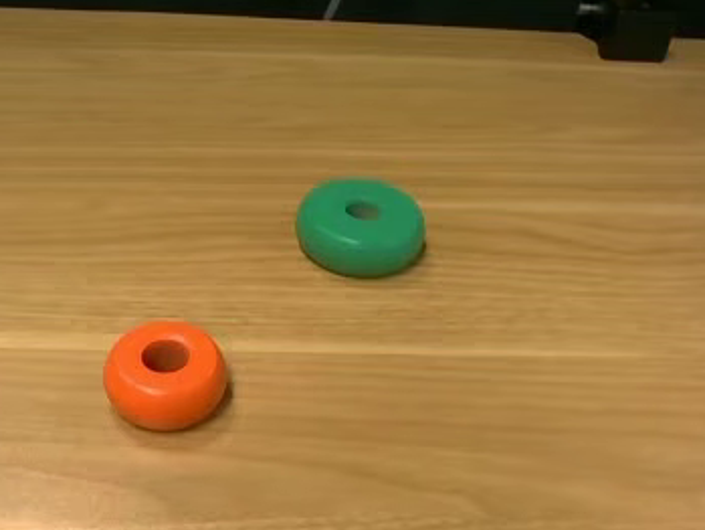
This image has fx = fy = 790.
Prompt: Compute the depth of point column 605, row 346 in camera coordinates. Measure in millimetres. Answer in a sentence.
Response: Along the camera's viewing axis, point column 605, row 346 is 337 mm out.

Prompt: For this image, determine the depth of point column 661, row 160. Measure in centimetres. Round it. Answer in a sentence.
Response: The camera is separated from point column 661, row 160 by 48 cm.

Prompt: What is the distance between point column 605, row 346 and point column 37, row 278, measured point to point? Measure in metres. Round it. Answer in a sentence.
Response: A string stretched from point column 605, row 346 to point column 37, row 278 would measure 0.24 m.

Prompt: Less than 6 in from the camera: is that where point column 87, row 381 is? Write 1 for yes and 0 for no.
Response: 0

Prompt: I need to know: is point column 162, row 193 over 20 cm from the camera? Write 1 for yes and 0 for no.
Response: 1

